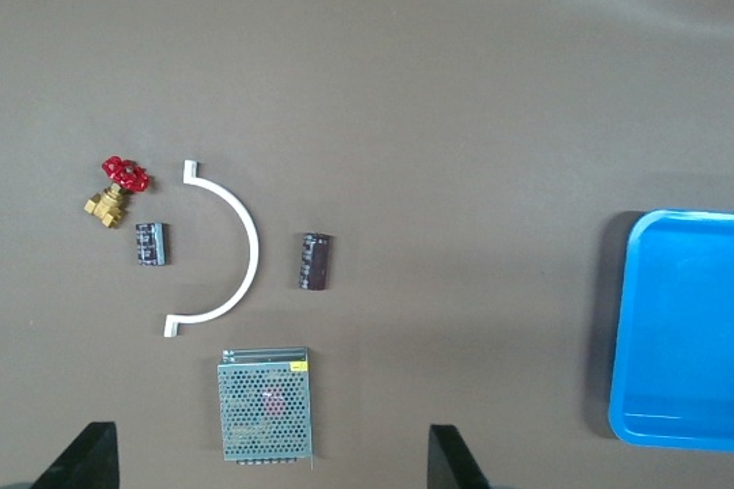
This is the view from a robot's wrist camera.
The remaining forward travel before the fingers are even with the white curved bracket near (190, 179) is 41.9 cm.
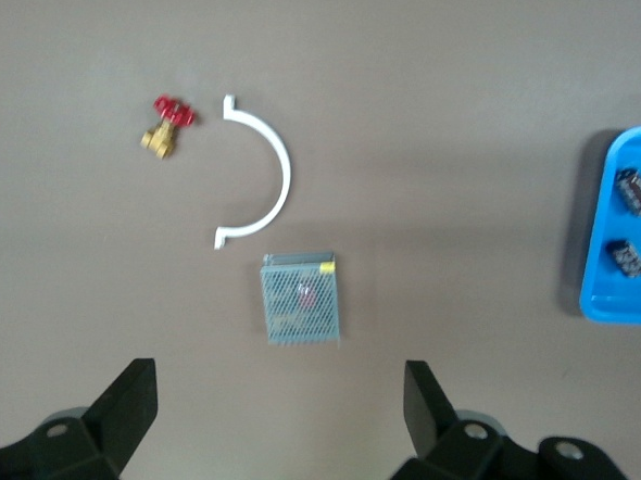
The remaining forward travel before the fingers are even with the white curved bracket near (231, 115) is 38.3 cm.
